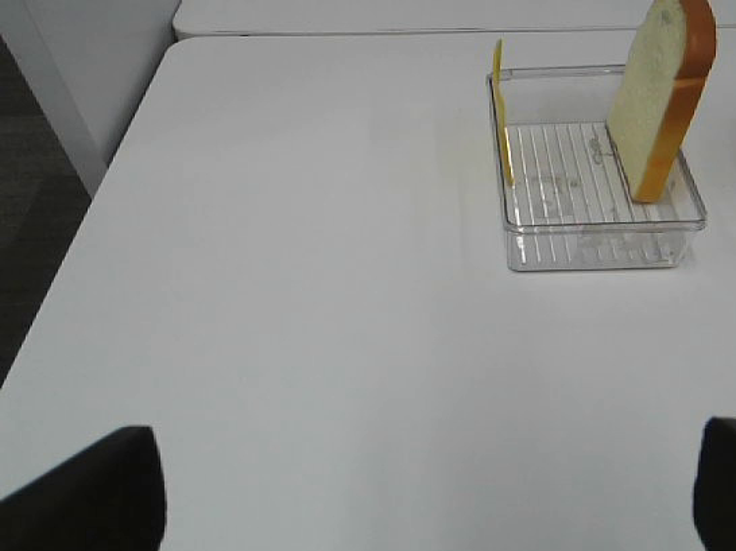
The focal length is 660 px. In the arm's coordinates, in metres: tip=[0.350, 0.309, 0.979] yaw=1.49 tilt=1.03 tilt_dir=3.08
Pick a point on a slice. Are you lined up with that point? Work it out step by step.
Slice: at (671, 53)
Spot straight below the gripper: below the image
Gap right in the image ≈ 0.161 m
Gap up in the image ≈ 0.354 m
Image right, in the arm's axes = (cos(yaw), sin(yaw)) = (cos(1.49), sin(1.49)) = (0.081, 0.997)
Image up, in the arm's axes = (-sin(yaw), cos(yaw)) = (-0.997, 0.081)
Move = gap right × image right + gap up × image up = 0.161 × (0.081, 0.997) + 0.354 × (-0.997, 0.081) = (-0.340, 0.189) m
New position = tip + move = (0.350, 0.309) + (-0.340, 0.189) = (0.010, 0.498) m
Distance to move = √((-0.340)² + 0.189²) = 0.389 m
Lined up (within 0.02 m)? 0.389 ≥ 0.02, so no
